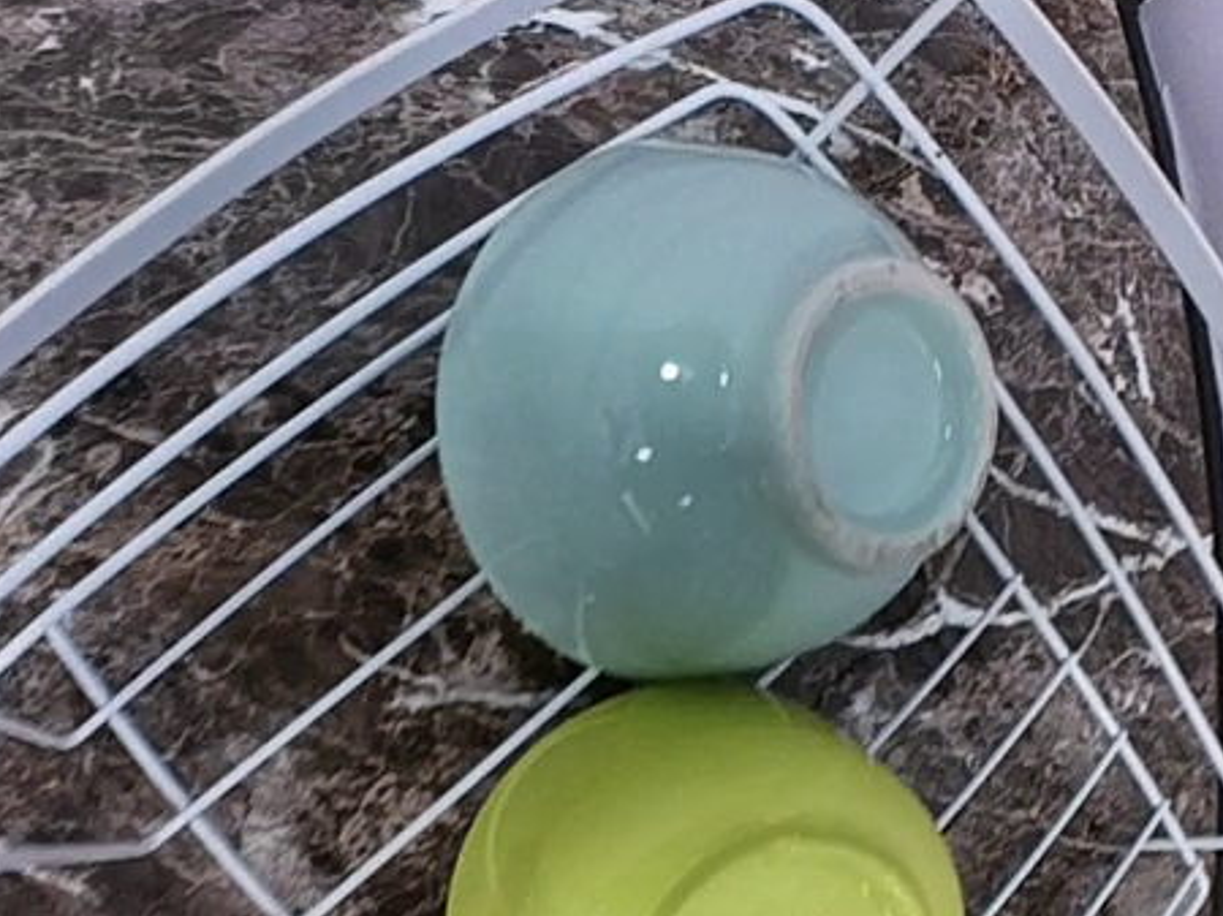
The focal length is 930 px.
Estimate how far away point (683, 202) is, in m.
0.151
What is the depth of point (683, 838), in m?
0.154
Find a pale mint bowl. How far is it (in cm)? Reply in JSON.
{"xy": [716, 403], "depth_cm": 14.4}
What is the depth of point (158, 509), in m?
0.198
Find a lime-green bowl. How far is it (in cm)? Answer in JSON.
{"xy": [710, 914], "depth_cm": 15.1}
